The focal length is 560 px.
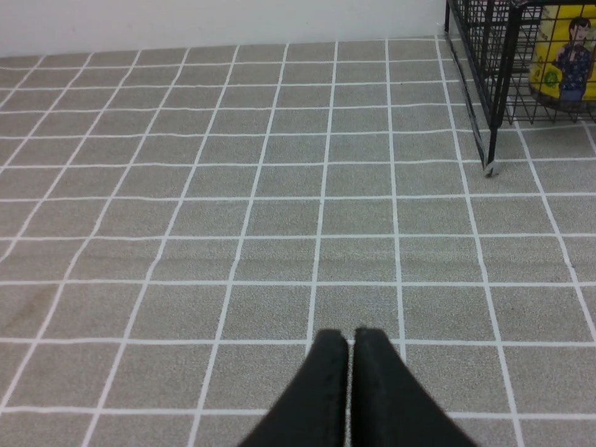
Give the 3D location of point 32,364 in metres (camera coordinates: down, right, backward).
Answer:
(0.070, -0.131, -0.289)

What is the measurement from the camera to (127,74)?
53.0 centimetres

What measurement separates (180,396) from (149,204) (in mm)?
154

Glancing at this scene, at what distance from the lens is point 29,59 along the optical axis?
1.867ft

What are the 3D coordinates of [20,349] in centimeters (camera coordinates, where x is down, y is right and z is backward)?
(6.4, -14.1, -29.7)

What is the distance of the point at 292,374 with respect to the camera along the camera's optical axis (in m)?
0.271

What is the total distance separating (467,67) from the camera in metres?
0.495

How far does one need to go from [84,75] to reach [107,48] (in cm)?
5.2

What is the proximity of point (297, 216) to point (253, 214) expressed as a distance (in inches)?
1.15

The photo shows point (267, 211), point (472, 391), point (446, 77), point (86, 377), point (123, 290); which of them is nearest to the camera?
point (472, 391)

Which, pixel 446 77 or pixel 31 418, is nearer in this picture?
pixel 31 418

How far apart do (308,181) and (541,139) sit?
0.176m

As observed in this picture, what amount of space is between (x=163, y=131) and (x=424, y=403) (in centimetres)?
40.1

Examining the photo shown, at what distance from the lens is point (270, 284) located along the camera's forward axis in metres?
0.317

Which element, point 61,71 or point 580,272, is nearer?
point 580,272

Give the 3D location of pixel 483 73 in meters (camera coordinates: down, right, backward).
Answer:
(-0.106, 0.130, -0.389)

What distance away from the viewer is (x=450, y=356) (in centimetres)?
27.0

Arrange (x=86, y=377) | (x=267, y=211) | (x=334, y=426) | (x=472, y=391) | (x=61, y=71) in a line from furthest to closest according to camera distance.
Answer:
(x=61, y=71)
(x=267, y=211)
(x=86, y=377)
(x=472, y=391)
(x=334, y=426)

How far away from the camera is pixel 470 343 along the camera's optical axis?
27.4cm

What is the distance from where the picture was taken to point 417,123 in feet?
1.419

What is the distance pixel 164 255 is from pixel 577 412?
23.7 cm

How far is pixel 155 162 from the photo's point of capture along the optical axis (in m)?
0.419

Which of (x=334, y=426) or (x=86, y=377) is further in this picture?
(x=86, y=377)
